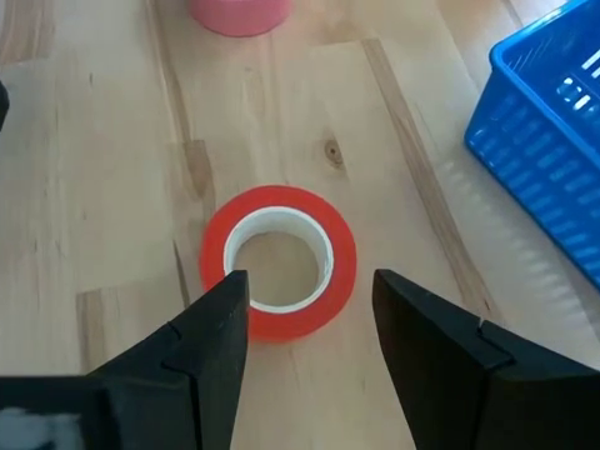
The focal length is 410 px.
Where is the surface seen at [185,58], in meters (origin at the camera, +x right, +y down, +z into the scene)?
(-0.061, -0.089, 0.214)

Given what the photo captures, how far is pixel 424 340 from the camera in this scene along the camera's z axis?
8.5 centimetres

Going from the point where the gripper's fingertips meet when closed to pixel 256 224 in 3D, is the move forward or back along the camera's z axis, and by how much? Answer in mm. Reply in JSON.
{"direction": "forward", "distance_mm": 59}

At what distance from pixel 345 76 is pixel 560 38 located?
101 mm

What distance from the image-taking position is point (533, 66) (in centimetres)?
20.0

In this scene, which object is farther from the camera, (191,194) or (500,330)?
(191,194)

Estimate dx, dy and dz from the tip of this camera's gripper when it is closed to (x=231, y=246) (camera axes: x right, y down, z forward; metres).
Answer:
(-0.032, -0.010, 0.050)

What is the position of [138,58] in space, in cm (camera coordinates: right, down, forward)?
(-8.6, -8.9, 21.1)

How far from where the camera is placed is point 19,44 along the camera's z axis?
205 millimetres

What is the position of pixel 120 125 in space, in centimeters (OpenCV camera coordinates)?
(-8.8, -4.9, 19.6)

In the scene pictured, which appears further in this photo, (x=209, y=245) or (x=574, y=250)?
(x=574, y=250)

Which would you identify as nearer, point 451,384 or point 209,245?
point 451,384

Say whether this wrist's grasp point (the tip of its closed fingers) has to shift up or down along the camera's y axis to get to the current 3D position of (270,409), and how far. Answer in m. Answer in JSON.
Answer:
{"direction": "down", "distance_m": 0.055}

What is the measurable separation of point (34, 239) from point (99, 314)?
1.80 inches

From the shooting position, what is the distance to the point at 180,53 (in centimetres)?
21.5

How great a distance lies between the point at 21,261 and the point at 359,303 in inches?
5.78

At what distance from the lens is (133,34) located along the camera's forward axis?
216 mm

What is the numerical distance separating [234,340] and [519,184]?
0.167 m

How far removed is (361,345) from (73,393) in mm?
152

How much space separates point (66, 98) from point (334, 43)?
0.477ft

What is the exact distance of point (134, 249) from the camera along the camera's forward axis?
6.93 inches

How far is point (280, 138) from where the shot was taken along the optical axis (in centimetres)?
20.4

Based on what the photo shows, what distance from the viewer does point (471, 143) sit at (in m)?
0.207

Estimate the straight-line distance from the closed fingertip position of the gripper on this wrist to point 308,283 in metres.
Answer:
0.071

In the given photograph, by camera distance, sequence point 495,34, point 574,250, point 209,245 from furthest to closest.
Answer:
point 495,34 → point 574,250 → point 209,245

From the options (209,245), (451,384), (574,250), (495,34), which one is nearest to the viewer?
(451,384)

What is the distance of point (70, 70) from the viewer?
203 millimetres
